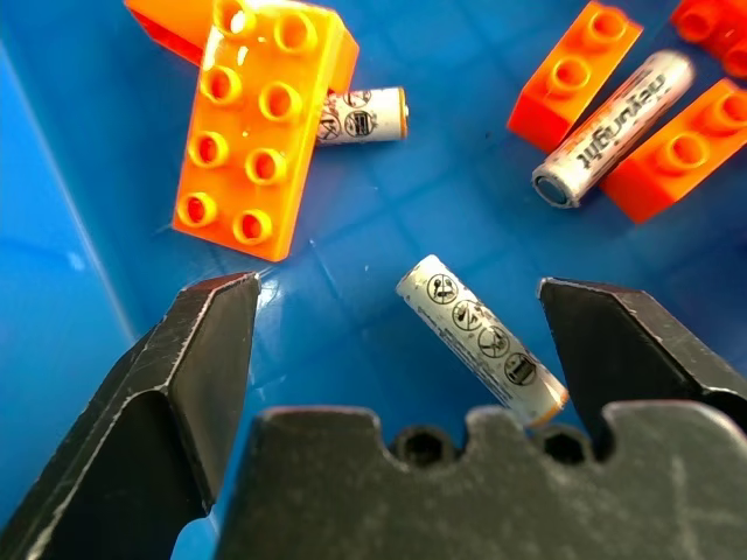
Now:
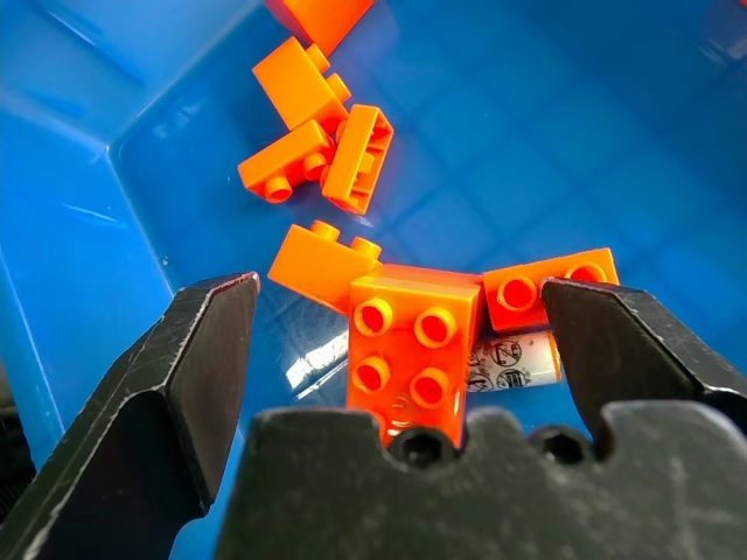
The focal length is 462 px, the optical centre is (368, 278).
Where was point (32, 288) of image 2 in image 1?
out of view
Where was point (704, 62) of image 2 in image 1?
out of view
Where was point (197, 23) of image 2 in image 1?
out of view
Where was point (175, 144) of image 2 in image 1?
out of view
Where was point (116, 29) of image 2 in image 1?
out of view
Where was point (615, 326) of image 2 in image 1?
on the gripper
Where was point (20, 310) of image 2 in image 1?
out of view
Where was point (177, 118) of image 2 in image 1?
out of view
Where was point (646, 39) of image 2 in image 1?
out of view
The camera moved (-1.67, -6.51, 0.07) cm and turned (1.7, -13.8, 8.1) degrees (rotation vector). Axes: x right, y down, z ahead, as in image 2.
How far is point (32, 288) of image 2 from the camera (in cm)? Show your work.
Match in image 1: out of view, so can't triangulate
Depth by eye ≈ 12.6 cm
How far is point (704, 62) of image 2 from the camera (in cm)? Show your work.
Match in image 1: out of view, so can't triangulate
Depth by eye ≈ 12.8 cm
